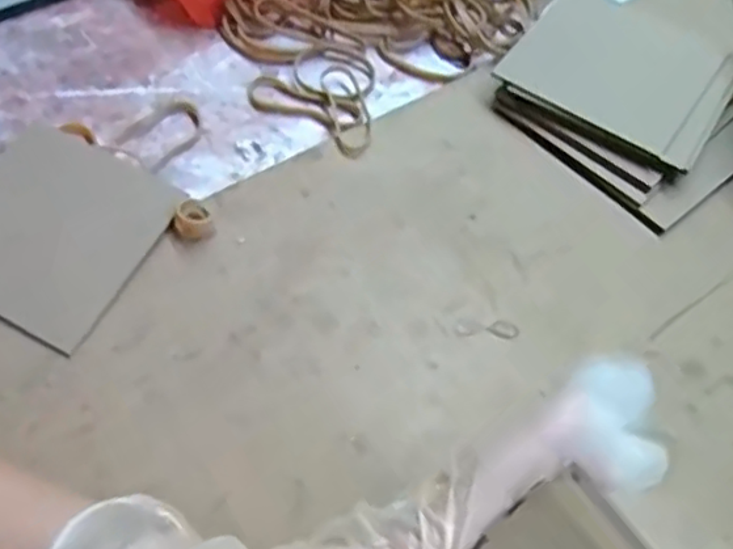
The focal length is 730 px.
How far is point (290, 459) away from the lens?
336mm

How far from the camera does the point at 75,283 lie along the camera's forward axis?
0.364 m

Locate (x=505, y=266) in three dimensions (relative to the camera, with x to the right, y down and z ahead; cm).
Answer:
(7.4, -0.4, 39.7)

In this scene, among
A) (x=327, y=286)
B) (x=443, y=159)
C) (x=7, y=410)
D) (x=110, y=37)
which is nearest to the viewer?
(x=7, y=410)

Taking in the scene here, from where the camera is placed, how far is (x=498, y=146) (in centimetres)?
43.8

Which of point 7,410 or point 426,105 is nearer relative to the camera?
point 7,410

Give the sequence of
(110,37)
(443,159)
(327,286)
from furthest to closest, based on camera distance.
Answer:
(110,37) → (443,159) → (327,286)

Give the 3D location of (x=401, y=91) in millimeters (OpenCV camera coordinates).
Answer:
(22, -117, 463)

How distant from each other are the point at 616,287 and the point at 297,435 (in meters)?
0.185

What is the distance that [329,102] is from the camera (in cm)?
44.7

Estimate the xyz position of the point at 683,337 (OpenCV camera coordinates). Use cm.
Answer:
(16.0, 3.2, 38.2)

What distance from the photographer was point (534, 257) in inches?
15.80

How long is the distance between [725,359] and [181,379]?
26.9 cm

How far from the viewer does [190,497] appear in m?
0.325

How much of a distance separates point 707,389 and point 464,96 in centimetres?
21.4

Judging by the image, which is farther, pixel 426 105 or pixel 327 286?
pixel 426 105

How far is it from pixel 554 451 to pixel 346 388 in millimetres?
146

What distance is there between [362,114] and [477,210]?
0.093 m

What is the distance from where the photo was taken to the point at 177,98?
0.444m

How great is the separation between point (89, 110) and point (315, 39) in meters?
0.153

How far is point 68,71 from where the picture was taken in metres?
0.454

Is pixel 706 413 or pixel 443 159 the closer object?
pixel 706 413

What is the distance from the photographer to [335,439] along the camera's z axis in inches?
13.51
